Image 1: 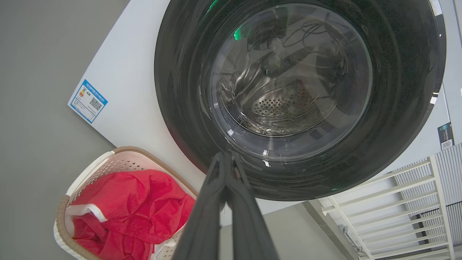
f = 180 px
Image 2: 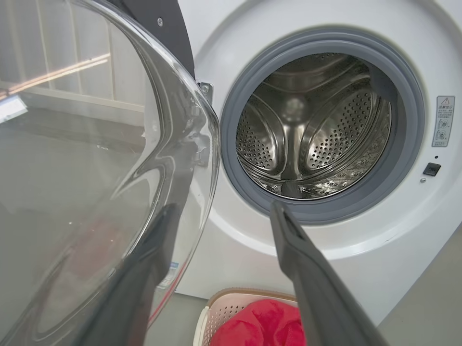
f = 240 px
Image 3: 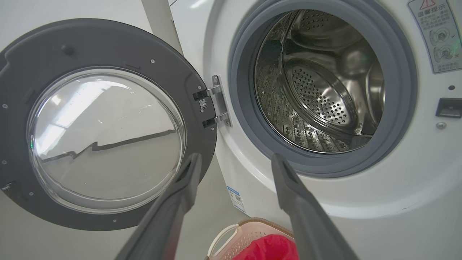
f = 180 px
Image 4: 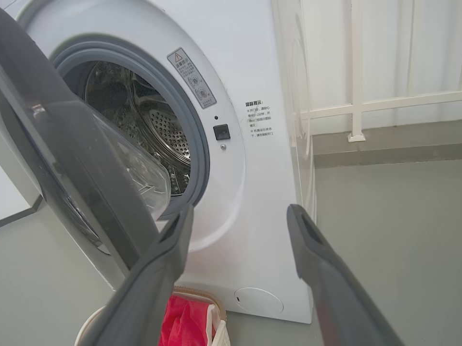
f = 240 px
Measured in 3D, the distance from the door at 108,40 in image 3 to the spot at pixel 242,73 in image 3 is 254 mm.
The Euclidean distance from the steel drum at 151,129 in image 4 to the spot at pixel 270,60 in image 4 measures 539 mm.
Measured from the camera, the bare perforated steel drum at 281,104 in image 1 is 366 mm away.
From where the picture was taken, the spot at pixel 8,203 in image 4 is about 1185 mm away.
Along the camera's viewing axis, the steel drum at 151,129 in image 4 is 715 mm out.
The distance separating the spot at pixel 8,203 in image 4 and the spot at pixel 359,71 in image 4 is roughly 1747 mm.
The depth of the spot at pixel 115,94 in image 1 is 373 mm.
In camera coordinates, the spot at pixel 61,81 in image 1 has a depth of 436 mm.
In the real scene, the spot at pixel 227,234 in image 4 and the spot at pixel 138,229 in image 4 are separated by 247 mm, point to point.
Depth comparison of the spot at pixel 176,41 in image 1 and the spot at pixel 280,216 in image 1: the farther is the spot at pixel 280,216 in image 1.
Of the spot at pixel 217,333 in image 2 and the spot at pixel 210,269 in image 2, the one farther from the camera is the spot at pixel 210,269 in image 2.
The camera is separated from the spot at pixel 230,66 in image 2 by 326 mm.
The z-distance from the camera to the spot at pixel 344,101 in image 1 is 323 mm.
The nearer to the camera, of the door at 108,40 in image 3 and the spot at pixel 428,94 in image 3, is the spot at pixel 428,94 in image 3.
